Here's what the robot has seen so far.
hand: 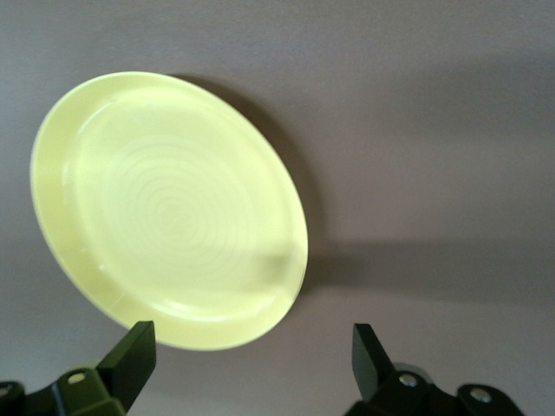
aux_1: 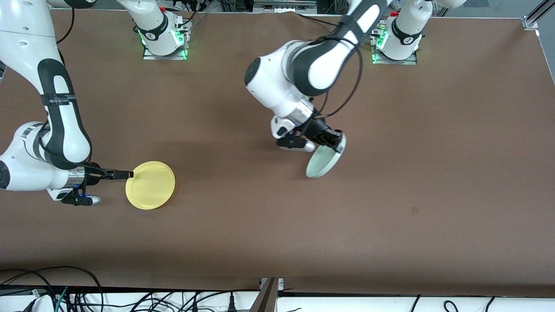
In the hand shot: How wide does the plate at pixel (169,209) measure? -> 0.182 m
